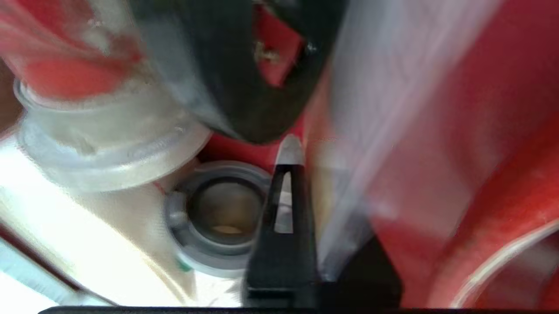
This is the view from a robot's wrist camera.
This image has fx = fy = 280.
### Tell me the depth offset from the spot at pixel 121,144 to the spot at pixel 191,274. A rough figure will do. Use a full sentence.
The front-to-back separation from the spot at pixel 121,144 back to the spot at pixel 191,274 is 13 cm.

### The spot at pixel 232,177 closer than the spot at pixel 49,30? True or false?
false

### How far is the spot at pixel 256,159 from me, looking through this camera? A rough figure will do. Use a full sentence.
The camera sees the spot at pixel 256,159 at a depth of 26 cm.

